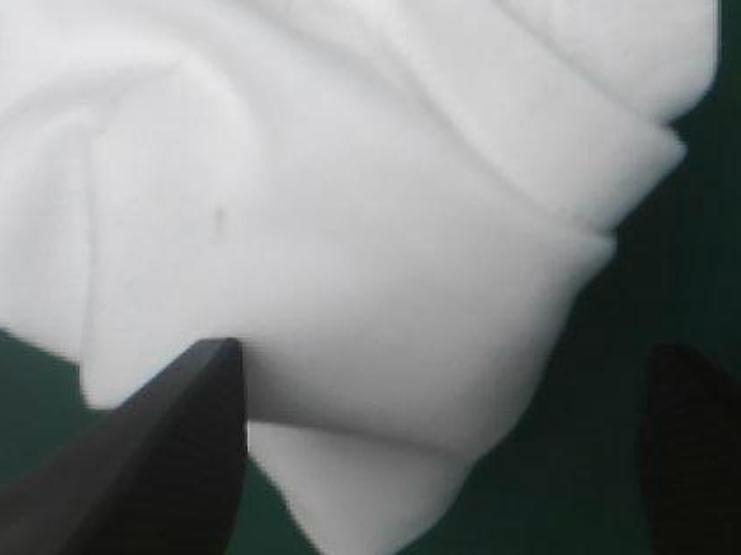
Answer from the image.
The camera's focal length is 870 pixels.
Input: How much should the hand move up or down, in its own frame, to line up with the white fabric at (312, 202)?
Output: up: 24 millimetres
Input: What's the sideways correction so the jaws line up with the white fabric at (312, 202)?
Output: left: 19 millimetres
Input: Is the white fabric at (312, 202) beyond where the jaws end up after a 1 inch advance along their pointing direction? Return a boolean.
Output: false
